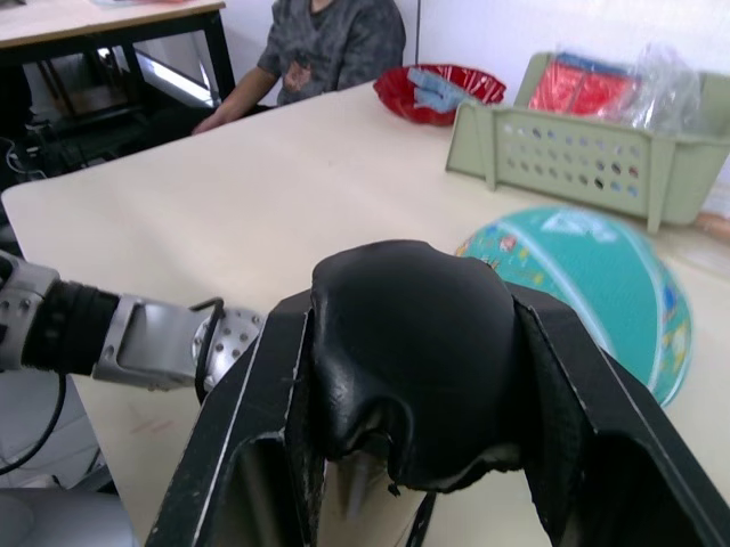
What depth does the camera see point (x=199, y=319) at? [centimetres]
31.7 centimetres
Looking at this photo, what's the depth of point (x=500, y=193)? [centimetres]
58.8 centimetres
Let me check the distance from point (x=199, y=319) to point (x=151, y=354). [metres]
0.039 metres
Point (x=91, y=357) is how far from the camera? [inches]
11.2 inches
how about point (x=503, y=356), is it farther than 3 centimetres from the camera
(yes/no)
yes
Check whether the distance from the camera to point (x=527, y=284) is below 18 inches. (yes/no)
yes
